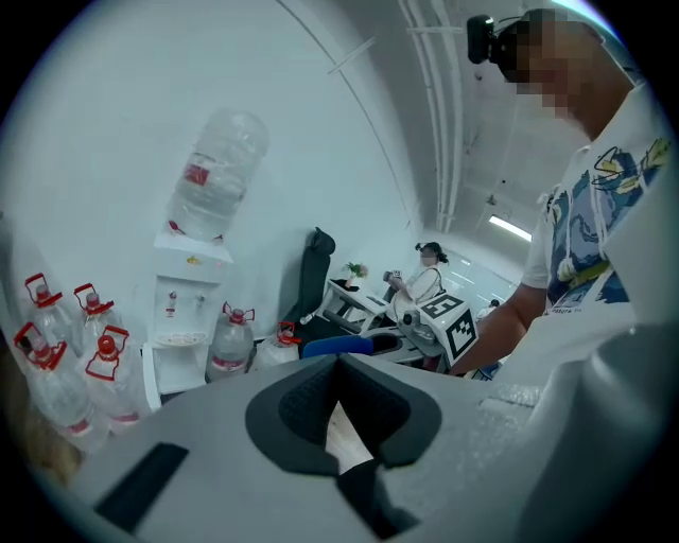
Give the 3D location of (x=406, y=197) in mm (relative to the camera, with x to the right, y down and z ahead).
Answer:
(1088, -1189, 2341)

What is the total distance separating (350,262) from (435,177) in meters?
2.104

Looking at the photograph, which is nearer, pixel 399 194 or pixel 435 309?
pixel 435 309

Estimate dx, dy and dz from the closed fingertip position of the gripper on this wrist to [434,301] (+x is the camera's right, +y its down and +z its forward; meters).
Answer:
(0.133, -0.008, 0.106)

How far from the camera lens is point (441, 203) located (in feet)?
8.609

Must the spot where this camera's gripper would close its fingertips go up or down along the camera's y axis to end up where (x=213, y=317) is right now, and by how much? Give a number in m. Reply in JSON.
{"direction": "down", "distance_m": 0.158}

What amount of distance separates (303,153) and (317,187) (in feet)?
0.855

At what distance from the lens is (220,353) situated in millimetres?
720

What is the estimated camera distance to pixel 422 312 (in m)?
0.206

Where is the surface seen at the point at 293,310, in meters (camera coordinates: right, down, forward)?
(-0.360, 0.306, 1.214)

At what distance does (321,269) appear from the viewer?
133.7 centimetres

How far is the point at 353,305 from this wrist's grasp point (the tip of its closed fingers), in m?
1.382

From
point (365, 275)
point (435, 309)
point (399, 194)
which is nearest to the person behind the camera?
point (435, 309)

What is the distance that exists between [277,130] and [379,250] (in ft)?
6.400

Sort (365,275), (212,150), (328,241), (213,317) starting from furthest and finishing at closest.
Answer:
(365,275) → (328,241) → (213,317) → (212,150)

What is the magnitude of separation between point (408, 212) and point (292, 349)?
2805 millimetres

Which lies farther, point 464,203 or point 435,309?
point 464,203

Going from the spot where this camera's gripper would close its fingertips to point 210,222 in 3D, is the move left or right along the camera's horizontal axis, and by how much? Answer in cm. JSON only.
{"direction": "left", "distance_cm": 51.0}

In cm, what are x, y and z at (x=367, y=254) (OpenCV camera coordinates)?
(37.6, -23.2, 210.1)

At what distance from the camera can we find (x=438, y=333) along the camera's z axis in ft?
0.547

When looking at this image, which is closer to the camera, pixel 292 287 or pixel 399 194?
pixel 292 287

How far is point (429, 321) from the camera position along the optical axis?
0.184 metres

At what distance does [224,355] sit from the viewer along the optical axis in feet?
2.384

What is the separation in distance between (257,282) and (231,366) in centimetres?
56.4

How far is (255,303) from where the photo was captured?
3.587 ft

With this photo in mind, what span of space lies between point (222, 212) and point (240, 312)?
56.4 centimetres

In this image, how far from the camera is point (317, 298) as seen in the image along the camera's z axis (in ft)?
4.396
